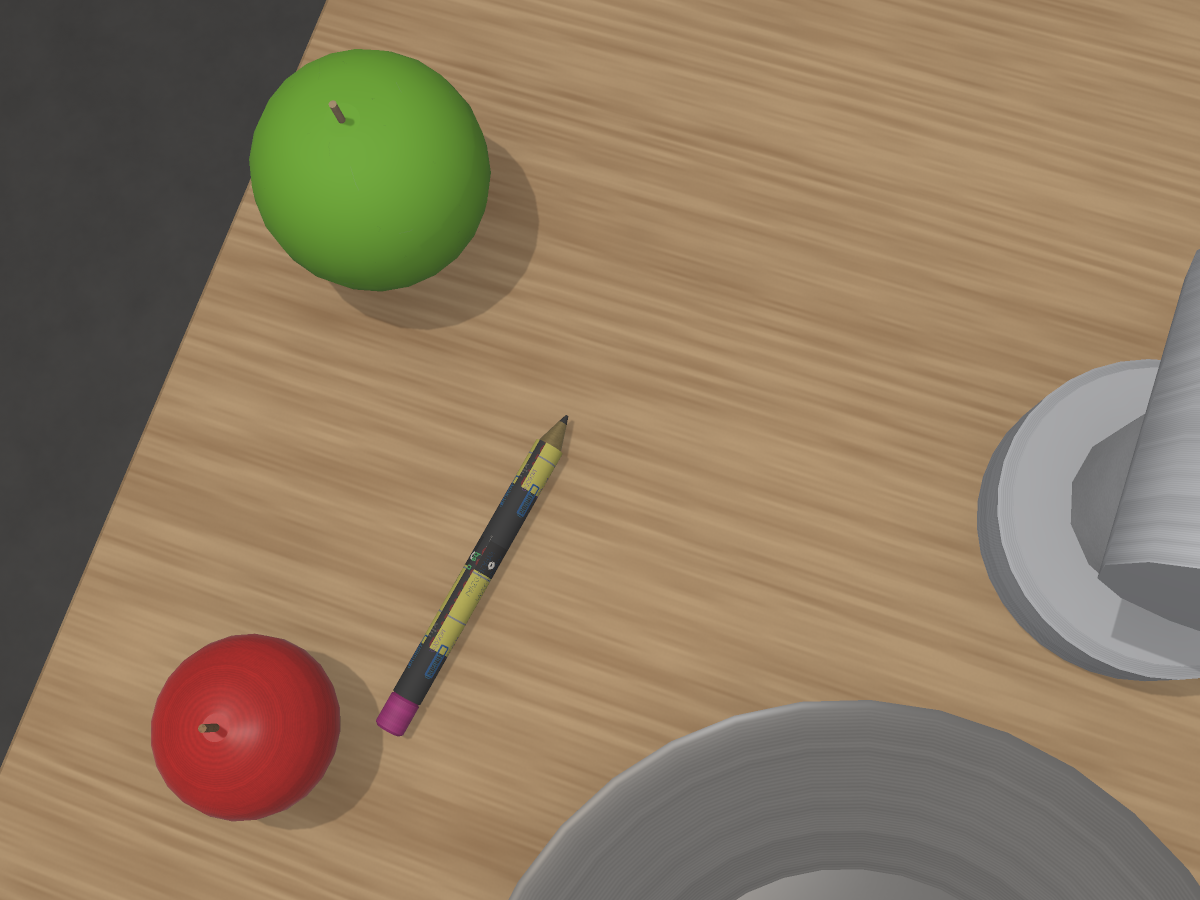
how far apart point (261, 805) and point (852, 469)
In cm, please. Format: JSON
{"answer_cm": 22.8}
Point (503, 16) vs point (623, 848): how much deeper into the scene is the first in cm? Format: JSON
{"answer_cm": 8.2}
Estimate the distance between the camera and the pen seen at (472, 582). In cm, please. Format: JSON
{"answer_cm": 40.6}
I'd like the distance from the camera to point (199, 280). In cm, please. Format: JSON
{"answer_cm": 143.6}
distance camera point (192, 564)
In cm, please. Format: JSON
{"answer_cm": 42.5}
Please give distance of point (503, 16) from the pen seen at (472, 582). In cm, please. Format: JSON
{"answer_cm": 22.6}
